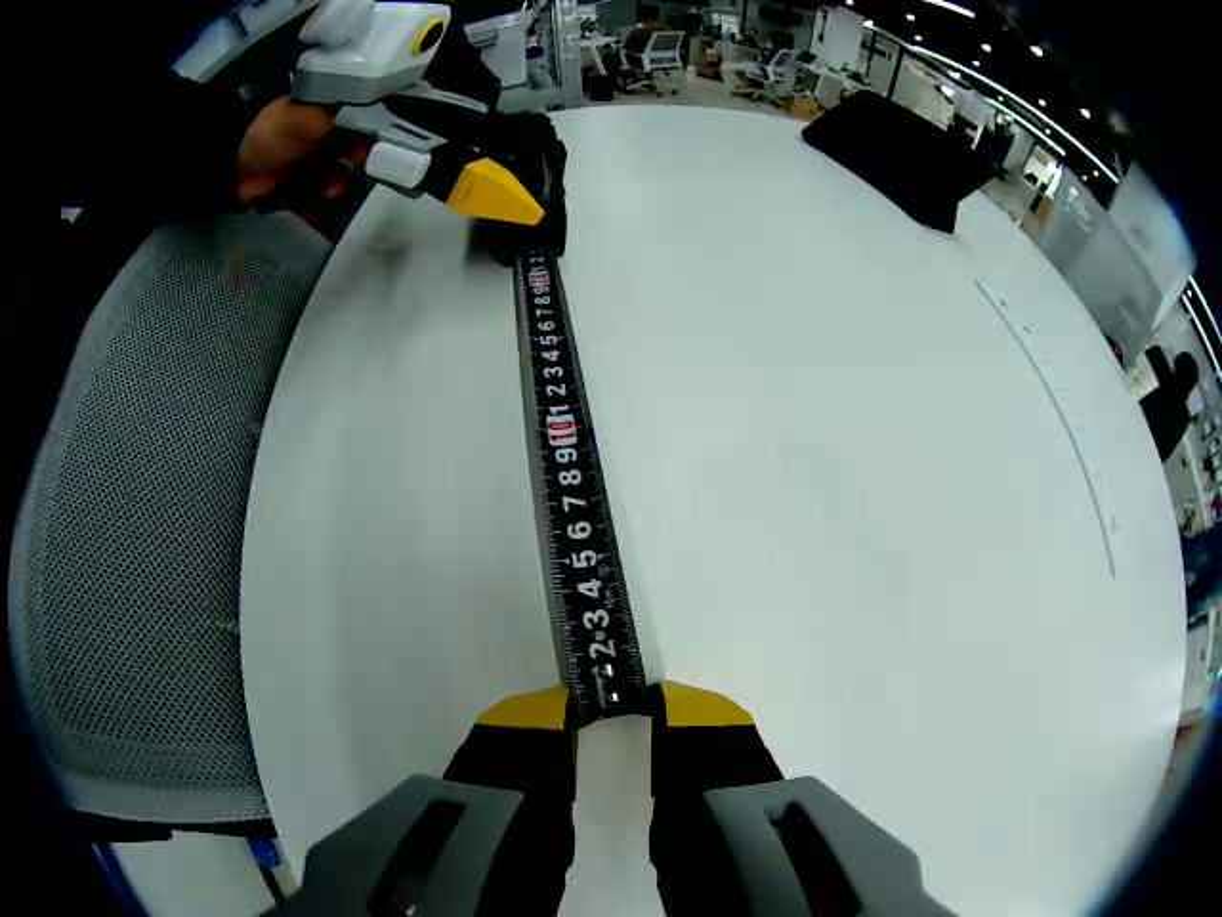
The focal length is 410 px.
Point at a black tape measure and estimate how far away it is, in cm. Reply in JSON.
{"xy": [583, 572], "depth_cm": 11.9}
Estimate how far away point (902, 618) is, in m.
0.128
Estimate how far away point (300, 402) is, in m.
0.177
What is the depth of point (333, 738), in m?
0.110
